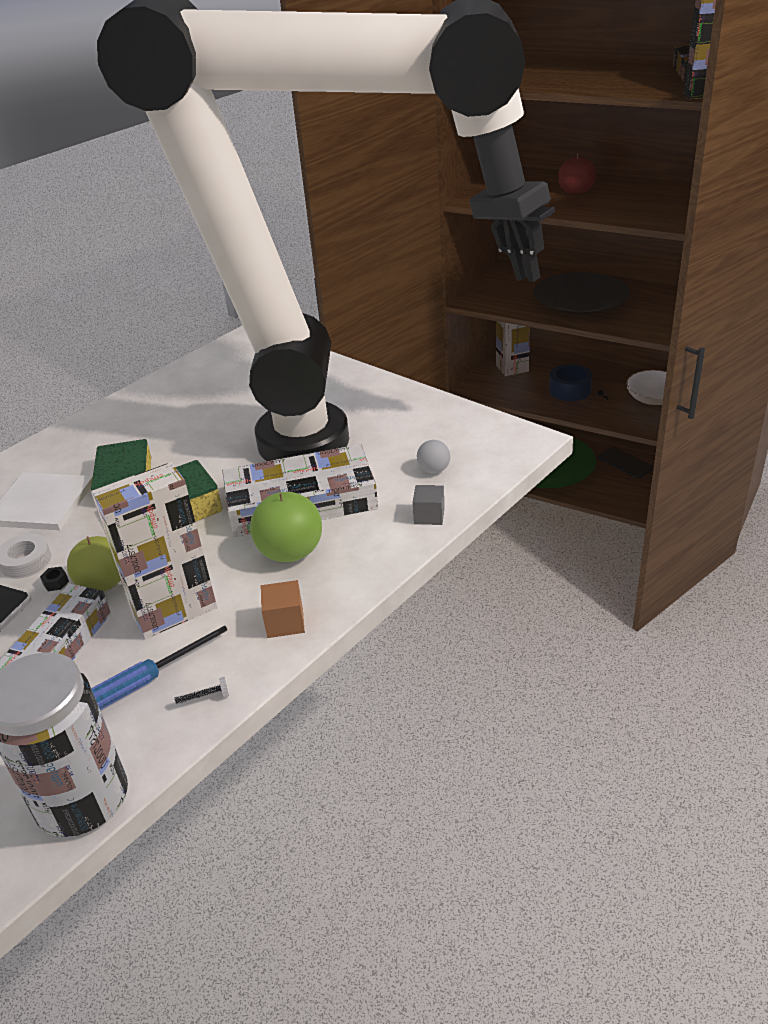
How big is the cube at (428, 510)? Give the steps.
Real span ~ 4.6 cm
Endpoints: (428, 485), (428, 524)
Apparent span = 524 - 485 = 39 px
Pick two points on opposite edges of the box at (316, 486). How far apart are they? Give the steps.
Real span ~ 17.5 cm
Endpoints: (227, 503), (372, 476)
Apparent span = sqrt((372 - 227)**2 + (503 - 476)**2) = 147 px
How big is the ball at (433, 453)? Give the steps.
Real span ~ 4.1 cm
Endpoints: (433, 440), (433, 473)
Apparent span = 473 - 440 = 33 px
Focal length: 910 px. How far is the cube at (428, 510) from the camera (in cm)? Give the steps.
Distance = focal length * real span / apparent span = 910 * 4.6 / 39 = 107.3 cm
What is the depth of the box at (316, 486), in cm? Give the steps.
Distance = focal length * real span / apparent span = 910 * 17.5 / 147 = 108.3 cm
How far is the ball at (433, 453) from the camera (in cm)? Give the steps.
Distance = focal length * real span / apparent span = 910 * 4.1 / 33 = 113.1 cm
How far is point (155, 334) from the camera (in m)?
3.329
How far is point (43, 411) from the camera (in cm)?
294.1
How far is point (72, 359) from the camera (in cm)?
321.8
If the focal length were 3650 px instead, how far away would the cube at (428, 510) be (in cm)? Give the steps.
Distance = focal length * real span / apparent span = 3650 * 4.6 / 39 = 430.5 cm
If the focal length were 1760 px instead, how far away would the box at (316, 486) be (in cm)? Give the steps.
Distance = focal length * real span / apparent span = 1760 * 17.5 / 147 = 209.5 cm
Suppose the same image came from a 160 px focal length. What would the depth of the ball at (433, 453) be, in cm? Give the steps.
Distance = focal length * real span / apparent span = 160 * 4.1 / 33 = 19.9 cm
